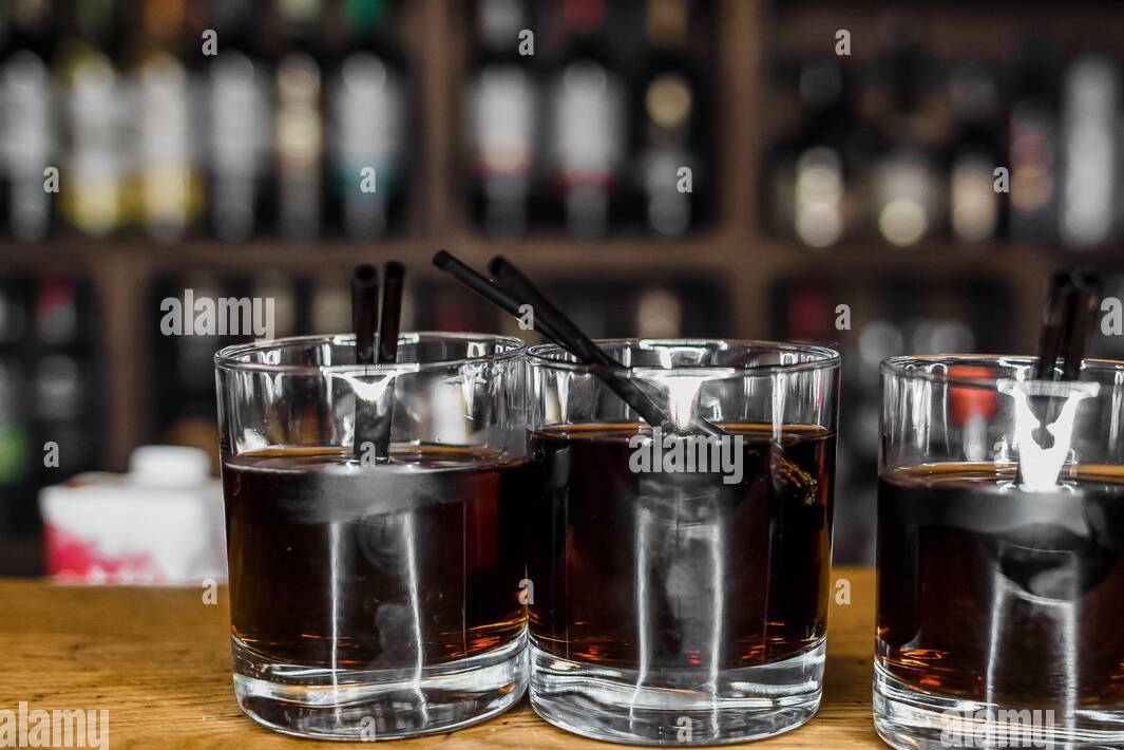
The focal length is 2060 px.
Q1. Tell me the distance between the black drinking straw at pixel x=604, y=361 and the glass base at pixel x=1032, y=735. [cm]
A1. 13.5 cm

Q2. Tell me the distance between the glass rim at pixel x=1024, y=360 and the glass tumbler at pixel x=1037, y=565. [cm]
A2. 5.8 cm

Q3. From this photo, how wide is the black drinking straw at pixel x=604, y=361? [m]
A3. 0.005 m

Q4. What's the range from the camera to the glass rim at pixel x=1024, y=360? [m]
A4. 0.512 m

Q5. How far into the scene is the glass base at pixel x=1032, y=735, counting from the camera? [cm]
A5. 48.4 cm

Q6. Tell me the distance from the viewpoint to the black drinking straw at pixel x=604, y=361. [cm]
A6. 49.8 cm

